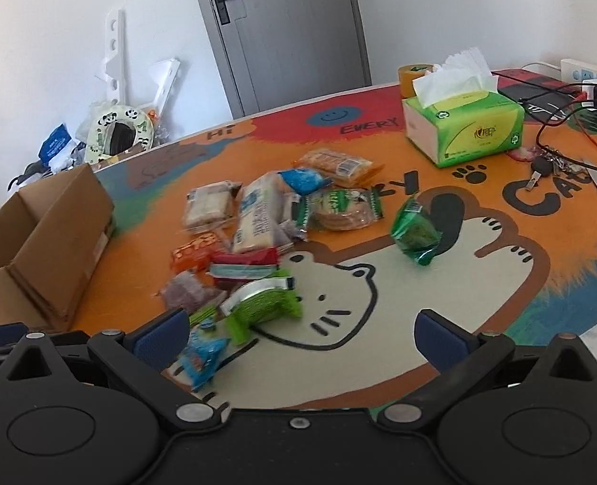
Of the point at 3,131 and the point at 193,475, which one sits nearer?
the point at 193,475

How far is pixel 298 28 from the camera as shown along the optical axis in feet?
5.661

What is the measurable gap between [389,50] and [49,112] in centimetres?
201.6

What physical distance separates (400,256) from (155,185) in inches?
15.66

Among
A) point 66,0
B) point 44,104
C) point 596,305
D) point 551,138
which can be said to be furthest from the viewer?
point 44,104

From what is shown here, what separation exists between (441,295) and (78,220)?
0.375 meters

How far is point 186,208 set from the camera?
383 millimetres

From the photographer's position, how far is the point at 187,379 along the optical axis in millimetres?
242

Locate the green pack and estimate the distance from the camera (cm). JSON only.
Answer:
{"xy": [264, 305], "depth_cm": 25.4}

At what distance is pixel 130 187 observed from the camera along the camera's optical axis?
1.789 feet

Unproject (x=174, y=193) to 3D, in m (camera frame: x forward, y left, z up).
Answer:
(0.481, 0.177, 0.068)

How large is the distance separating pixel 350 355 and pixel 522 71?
2.504ft

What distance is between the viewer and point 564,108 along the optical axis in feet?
1.470

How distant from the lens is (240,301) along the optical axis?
25.8cm

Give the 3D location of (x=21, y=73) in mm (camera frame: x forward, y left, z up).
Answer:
(1498, 1722, 1020)

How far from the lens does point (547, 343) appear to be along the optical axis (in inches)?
7.62

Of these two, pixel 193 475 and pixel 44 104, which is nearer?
pixel 193 475

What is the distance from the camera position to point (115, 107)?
1504 millimetres
